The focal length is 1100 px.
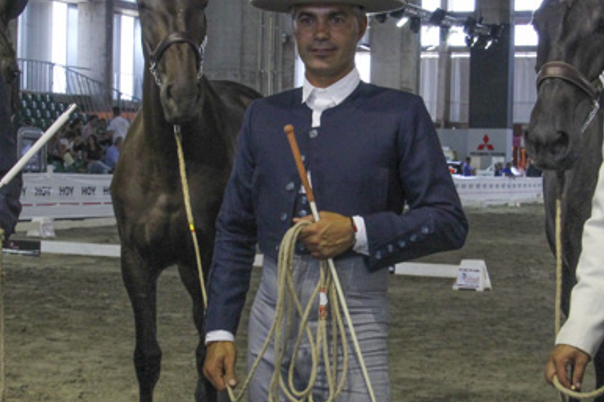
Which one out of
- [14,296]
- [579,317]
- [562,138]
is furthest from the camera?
[14,296]

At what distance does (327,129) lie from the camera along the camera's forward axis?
274 cm

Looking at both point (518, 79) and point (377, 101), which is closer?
point (377, 101)

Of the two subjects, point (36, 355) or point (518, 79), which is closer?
point (36, 355)

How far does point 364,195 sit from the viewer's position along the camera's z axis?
8.87 ft

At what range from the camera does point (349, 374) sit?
2619 mm

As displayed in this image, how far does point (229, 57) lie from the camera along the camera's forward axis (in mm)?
20001

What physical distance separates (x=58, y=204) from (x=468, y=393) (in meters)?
12.1

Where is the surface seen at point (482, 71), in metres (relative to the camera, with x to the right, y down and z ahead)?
(6.14, -4.41, 37.44)

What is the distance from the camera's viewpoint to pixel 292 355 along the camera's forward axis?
2.67 meters

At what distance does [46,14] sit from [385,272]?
33.6 m

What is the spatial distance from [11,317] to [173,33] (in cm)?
458

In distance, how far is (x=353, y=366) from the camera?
2.61 meters

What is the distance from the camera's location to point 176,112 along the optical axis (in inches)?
170

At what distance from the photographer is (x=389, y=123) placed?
2700 mm

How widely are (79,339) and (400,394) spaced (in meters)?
2.52

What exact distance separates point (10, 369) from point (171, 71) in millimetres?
2997

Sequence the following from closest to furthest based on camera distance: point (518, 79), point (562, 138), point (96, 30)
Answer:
point (562, 138), point (96, 30), point (518, 79)

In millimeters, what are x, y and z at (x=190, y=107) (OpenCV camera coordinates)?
(-440, -369, 4339)

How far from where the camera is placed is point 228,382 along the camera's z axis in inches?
109

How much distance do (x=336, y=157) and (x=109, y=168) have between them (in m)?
18.5

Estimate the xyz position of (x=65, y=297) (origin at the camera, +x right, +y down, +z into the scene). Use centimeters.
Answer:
(-204, 83, 946)

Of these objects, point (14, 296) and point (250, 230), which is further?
point (14, 296)
